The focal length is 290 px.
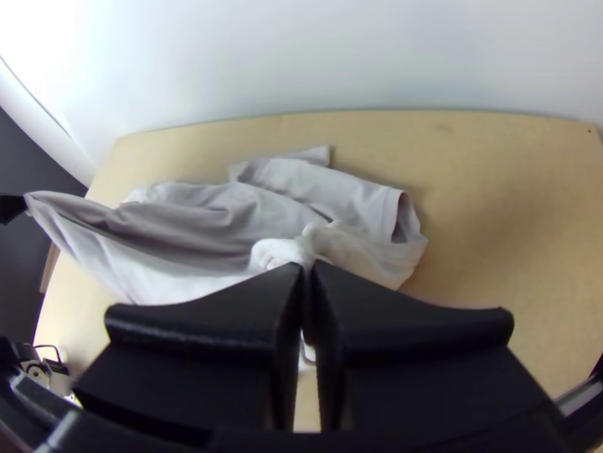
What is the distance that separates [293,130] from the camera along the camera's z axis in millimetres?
492

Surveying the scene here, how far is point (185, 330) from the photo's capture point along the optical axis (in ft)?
0.13

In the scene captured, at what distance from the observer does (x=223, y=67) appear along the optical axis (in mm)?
471

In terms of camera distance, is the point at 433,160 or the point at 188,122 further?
the point at 188,122

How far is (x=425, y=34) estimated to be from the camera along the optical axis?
32.4cm

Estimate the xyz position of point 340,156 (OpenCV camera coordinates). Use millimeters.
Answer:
(60, -107, 431)

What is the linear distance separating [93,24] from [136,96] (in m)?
0.23

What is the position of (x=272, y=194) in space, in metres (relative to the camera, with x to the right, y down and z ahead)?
(-0.040, -0.045, 0.399)

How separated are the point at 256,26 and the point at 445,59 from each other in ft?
1.02

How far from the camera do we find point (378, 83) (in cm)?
43.3

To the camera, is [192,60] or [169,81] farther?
[169,81]

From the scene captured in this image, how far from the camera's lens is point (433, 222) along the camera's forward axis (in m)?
0.34

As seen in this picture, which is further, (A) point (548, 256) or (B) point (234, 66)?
(B) point (234, 66)

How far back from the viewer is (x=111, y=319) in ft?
0.13

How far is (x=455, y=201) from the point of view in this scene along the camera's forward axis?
33.6 centimetres

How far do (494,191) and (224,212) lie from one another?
374 mm

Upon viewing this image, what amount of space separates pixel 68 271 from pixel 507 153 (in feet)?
3.15
